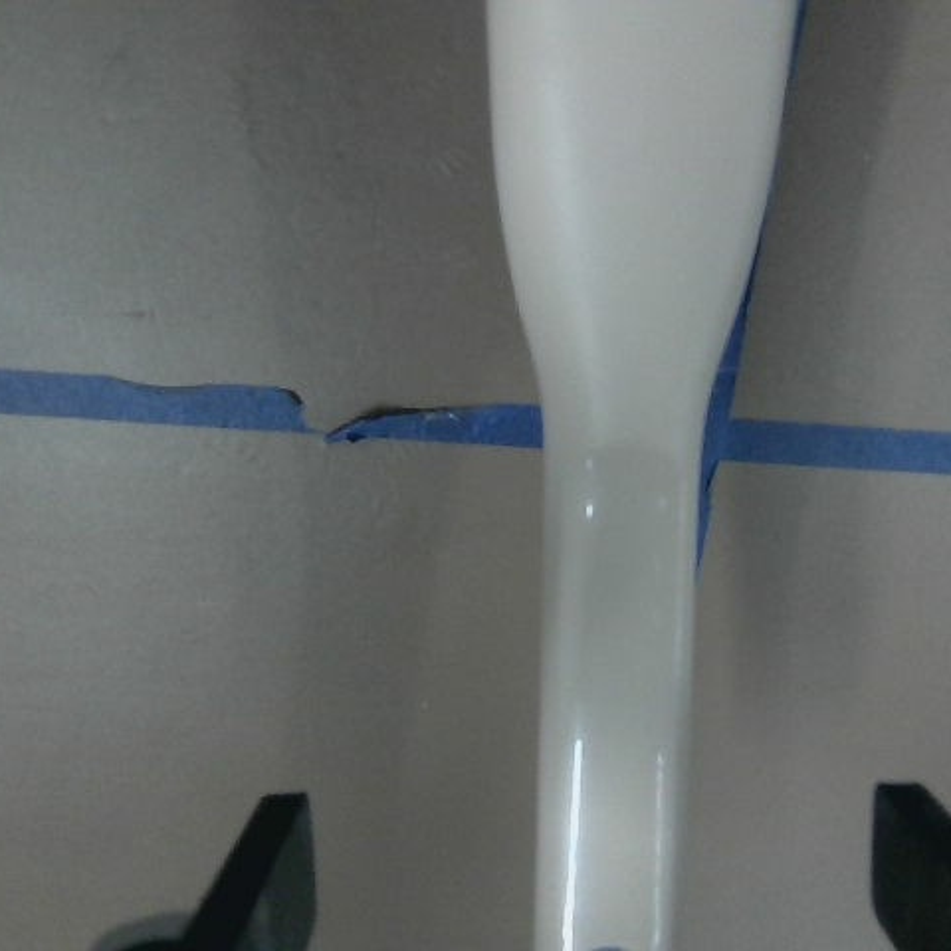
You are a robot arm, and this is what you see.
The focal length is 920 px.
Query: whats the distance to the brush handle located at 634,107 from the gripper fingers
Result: 4.5 in
